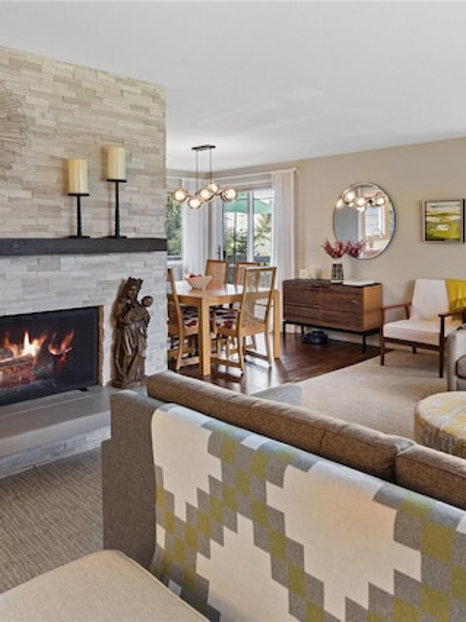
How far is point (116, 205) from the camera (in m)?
3.639
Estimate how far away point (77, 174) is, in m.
3.316
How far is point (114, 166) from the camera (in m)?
3.518
